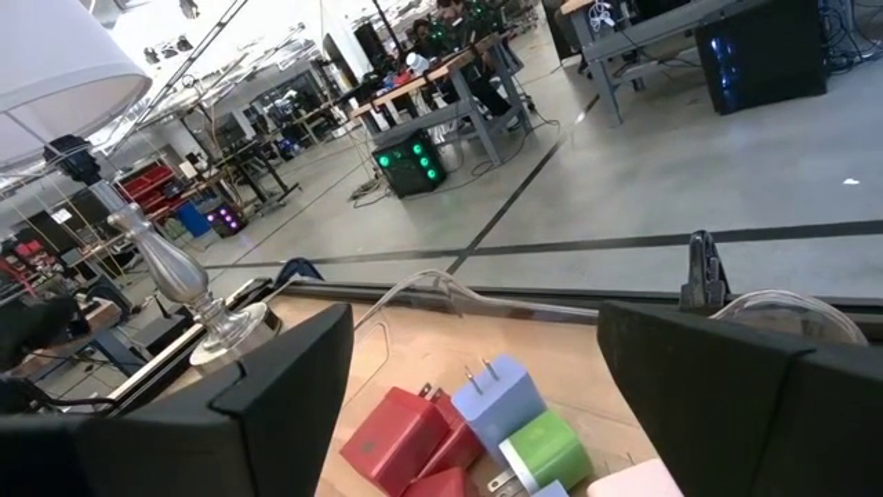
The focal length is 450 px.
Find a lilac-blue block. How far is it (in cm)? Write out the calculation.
Position in the image: (498, 409)
Edges: (475, 433), (533, 383)
Span in pixels = √((533 − 475)² + (433 − 383)²) = 77 px
Real span ≈ 4.4 cm
Distance = focal length × real span / span in pixels = 450 × 4.4 / 77 = 25.7 cm
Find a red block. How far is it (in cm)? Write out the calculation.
Position in the image: (403, 430)
Edges: (368, 416), (426, 462)
Span in pixels = √((426 − 368)² + (462 − 416)²) = 74 px
Real span ≈ 4.8 cm
Distance = focal length × real span / span in pixels = 450 × 4.8 / 74 = 29.2 cm
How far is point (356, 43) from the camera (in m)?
4.163
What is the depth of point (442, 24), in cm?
336.3
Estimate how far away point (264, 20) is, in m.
4.747
